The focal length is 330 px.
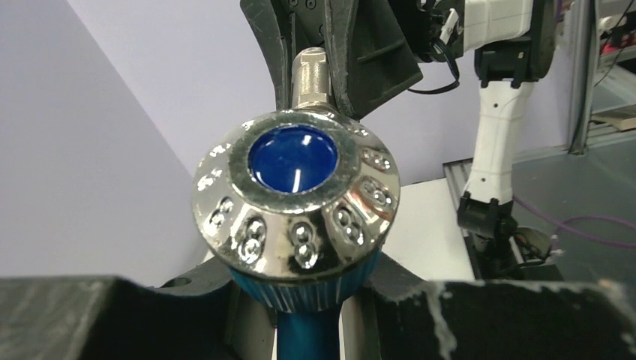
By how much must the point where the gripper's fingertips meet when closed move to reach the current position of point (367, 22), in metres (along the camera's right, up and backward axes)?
(0.029, 0.104, -0.027)

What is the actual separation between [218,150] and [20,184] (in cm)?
72.8

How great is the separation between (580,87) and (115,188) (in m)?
1.041

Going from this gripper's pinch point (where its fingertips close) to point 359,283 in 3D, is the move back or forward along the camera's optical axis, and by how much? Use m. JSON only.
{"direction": "back", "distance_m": 0.078}

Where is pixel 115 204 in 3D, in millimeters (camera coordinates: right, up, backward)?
(-480, -48, -749)

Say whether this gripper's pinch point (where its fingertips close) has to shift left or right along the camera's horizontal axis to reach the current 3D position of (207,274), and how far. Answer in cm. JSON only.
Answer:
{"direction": "left", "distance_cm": 2.3}

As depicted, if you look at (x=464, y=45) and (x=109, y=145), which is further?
(x=109, y=145)

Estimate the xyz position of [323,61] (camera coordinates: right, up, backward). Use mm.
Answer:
(1, 57, -150)

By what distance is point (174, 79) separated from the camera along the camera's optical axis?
82.6cm

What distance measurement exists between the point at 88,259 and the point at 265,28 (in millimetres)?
702

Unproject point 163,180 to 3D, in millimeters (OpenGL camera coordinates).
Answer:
(-445, 9, -905)

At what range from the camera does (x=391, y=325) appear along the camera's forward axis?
1.80 inches

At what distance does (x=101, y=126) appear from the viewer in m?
0.753

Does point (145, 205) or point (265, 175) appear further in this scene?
point (145, 205)

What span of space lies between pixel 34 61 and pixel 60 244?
1.208 ft

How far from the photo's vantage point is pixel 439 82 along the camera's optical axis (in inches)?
28.96

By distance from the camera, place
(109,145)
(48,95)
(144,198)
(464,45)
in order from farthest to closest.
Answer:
(144,198)
(109,145)
(48,95)
(464,45)

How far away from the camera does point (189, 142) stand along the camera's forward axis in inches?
37.06

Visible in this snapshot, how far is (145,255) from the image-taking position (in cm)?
79.9

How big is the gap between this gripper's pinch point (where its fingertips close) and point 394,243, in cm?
61.4

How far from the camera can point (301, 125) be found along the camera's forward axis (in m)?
0.071

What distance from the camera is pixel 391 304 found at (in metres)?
0.043

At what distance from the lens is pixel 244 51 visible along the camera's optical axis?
75.9cm

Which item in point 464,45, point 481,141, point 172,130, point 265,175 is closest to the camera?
point 265,175

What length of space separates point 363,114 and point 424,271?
0.580m

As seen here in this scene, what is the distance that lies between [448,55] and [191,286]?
1.024 feet

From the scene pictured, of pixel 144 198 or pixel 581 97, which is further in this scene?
pixel 144 198
